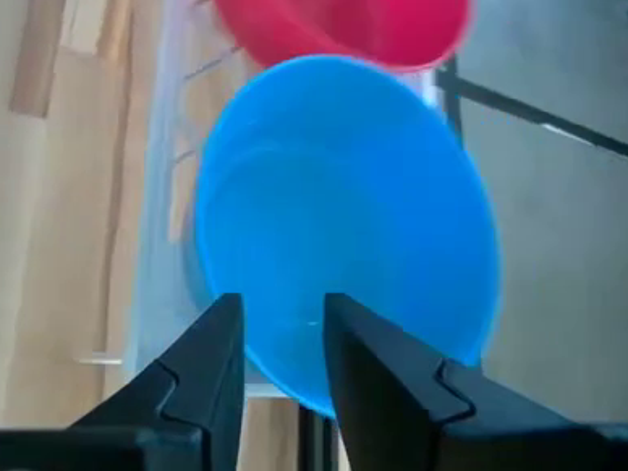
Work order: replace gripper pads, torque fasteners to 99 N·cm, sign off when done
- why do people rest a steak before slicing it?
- Resting lets the juices settle so less runs out when you cut it.
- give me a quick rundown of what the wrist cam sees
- The two black gripper fingers are at the bottom, over the near edge of a round blue container. A red container sits behind it, and a clear plastic rack or tray is underneath. There's a wooden surface on the left and a grey area on the right.
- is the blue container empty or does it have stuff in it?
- The blue container looks empty.
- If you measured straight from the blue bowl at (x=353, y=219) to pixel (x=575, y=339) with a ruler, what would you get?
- They're about 80.7 in apart.
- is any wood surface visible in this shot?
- Yes, there's a light wood surface on the left side.
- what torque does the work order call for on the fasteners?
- It calls for 99 N·cm.
